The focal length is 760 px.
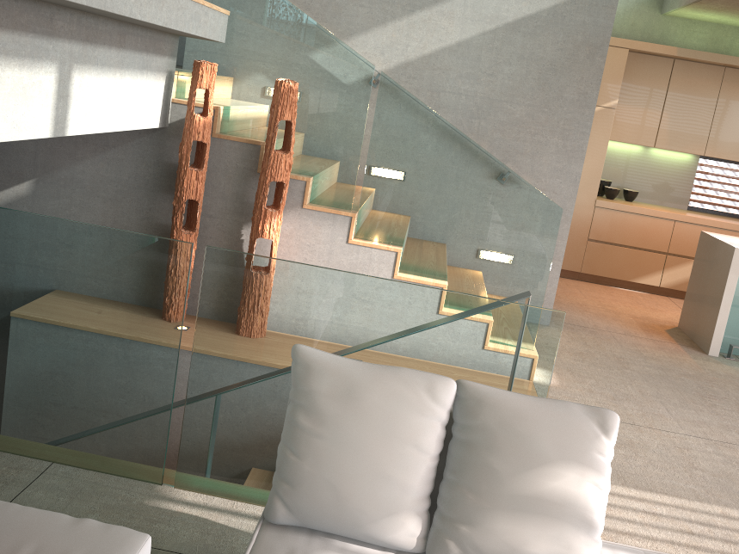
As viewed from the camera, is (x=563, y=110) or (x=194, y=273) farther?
(x=563, y=110)

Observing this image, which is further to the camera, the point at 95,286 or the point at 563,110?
the point at 563,110

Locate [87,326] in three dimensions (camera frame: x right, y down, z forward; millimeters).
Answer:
(-1079, 188, 2920)

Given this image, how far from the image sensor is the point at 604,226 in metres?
8.08

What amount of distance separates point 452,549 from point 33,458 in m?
1.81

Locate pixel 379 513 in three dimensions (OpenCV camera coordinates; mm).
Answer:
(28, 649, 2146)

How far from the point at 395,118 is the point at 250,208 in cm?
109

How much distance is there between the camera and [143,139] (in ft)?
15.8

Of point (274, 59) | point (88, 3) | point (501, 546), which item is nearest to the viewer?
point (501, 546)

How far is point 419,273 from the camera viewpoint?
4.93 m

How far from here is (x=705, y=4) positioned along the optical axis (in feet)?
23.3

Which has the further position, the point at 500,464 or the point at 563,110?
the point at 563,110

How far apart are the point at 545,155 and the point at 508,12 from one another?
3.76 feet

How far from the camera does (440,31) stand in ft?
19.1

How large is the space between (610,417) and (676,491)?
1875 millimetres

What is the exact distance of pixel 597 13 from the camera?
5.69 m

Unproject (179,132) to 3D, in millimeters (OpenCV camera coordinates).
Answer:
(-1211, -916, 4776)

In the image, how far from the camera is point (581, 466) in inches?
83.6

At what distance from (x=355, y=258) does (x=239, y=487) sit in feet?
6.91

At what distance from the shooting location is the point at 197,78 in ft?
14.7

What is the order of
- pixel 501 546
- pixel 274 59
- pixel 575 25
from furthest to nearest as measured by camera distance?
pixel 575 25 → pixel 274 59 → pixel 501 546

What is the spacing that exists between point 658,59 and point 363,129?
4.57 meters

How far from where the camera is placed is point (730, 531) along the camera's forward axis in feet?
11.4
